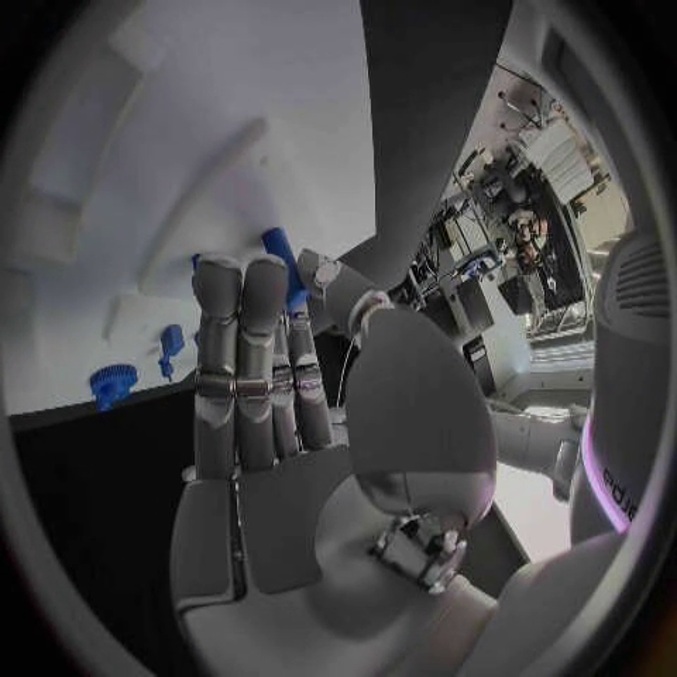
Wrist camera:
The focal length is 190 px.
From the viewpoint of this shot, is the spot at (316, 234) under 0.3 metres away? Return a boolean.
True
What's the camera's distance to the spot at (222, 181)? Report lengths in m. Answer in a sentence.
The spot at (222, 181) lies at roughly 0.068 metres from the camera.
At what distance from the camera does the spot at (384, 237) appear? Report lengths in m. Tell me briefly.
The camera depth at the spot at (384, 237) is 0.228 metres.
